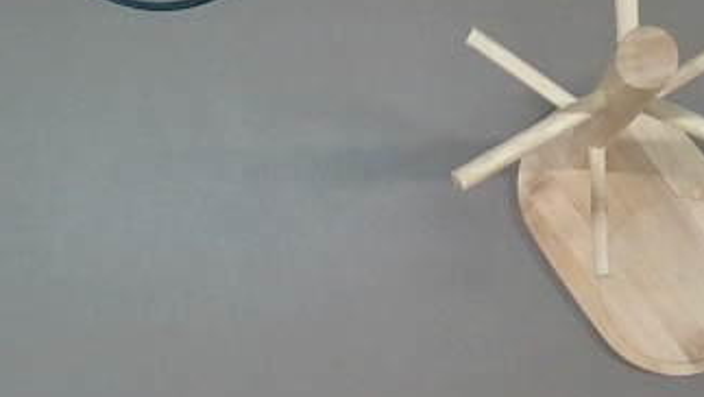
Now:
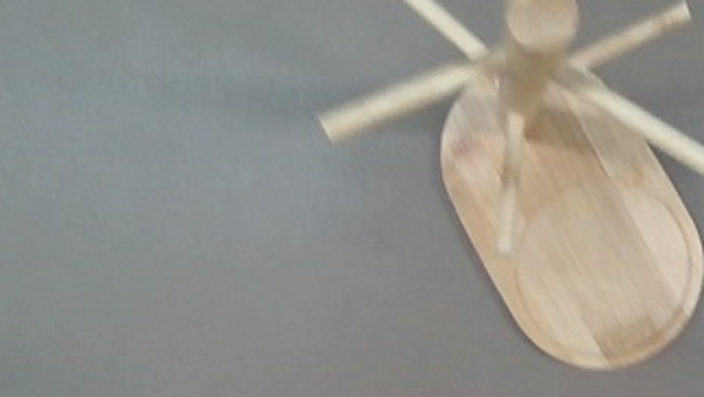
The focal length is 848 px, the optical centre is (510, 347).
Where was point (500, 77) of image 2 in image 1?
[595, 117]
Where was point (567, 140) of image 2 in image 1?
[633, 166]
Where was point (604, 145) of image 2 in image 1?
[668, 165]
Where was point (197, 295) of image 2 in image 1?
[306, 350]
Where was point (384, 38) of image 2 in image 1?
[454, 93]
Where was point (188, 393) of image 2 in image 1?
out of view
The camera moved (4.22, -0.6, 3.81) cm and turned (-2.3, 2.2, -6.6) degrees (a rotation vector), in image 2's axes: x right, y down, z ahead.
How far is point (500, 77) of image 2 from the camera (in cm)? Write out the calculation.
Same point in image 1: (595, 117)
Lens distortion: small
Corrected for the turn = (595, 117) rotated by (2.3, -2.2, 6.6) degrees = (591, 91)
Parallax in x = 591 - 500 = 91 px
Pixels from centre = 591 - 510 = 81 px
Depth = (focal length * move right - pixels from centre * move ahead) / parallax = (848 * 4.22 - 81 * 3.81) / 91 = (3578.56 - 308.61) / 91 = 3269.95 / 91 = 35.9 cm
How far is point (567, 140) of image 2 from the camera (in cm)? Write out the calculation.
Same point in image 1: (633, 166)
Lens distortion: small
Corrected for the turn = (633, 166) rotated by (2.3, -2.2, 6.6) degrees = (623, 145)
Parallax in x = 623 - 567 = 56 px
Pixels from centre = 623 - 510 = 113 px
Depth = (focal length * move right - pixels from centre * move ahead) / parallax = (848 * 4.22 - 113 * 3.81) / 56 = (3578.56 - 430.53) / 56 = 3148.03 / 56 = 56.2 cm
